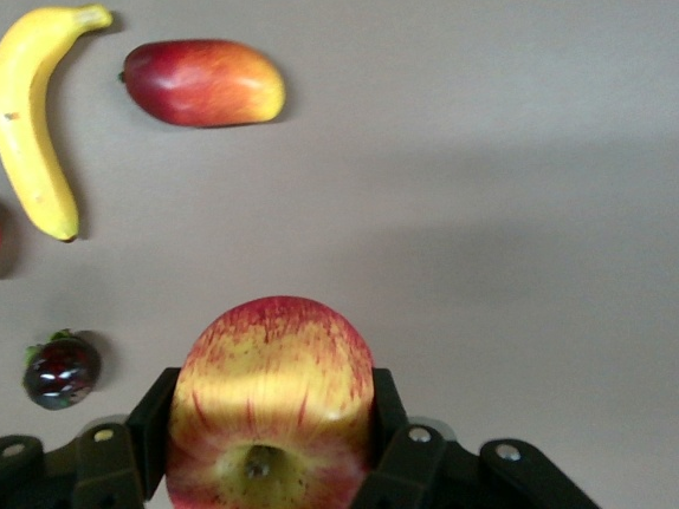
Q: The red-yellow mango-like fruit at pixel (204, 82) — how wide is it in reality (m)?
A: 0.06 m
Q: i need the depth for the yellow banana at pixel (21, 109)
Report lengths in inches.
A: 14 in
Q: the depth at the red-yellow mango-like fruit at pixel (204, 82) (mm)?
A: 332 mm
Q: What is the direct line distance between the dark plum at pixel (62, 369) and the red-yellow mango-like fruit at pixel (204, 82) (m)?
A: 0.27 m
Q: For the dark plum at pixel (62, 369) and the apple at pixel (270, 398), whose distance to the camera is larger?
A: the dark plum
